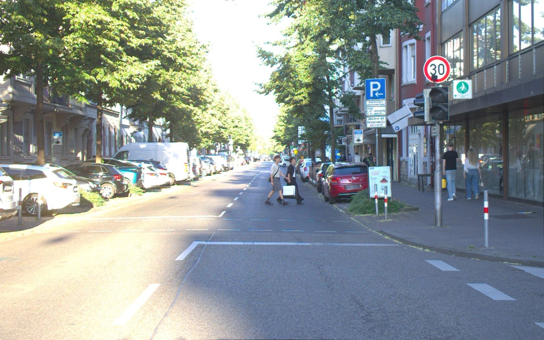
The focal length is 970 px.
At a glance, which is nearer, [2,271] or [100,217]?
[2,271]

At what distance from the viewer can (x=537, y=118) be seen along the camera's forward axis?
27.5 metres

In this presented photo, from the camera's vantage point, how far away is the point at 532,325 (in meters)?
8.82

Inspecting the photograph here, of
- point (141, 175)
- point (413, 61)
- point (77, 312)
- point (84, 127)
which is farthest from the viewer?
point (84, 127)

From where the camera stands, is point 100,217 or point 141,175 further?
point 141,175

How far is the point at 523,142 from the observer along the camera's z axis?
29140 mm

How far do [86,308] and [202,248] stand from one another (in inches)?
267

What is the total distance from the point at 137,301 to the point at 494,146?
24.7 m

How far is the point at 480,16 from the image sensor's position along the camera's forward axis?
116ft

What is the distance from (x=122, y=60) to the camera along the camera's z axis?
34380 mm

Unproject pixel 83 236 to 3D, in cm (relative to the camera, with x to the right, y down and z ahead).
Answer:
(-373, 139, 1936)

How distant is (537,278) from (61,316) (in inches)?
254

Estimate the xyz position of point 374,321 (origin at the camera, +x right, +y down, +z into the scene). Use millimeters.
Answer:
(977, 1437, 9058)

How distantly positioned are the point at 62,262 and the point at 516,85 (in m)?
14.6

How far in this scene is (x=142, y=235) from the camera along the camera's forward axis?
63.4ft

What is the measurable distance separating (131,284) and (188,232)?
8579 millimetres

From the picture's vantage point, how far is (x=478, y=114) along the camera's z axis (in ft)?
103

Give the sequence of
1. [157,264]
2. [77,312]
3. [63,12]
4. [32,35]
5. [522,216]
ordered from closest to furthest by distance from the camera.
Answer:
[77,312] < [157,264] < [522,216] < [32,35] < [63,12]

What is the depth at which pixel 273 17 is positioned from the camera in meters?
31.5

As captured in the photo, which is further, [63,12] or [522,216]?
[63,12]

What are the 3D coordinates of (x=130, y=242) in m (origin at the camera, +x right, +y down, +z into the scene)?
(-2.58, 1.38, 17.89)

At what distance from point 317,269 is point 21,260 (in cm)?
466

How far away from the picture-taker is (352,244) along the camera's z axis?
58.9 ft
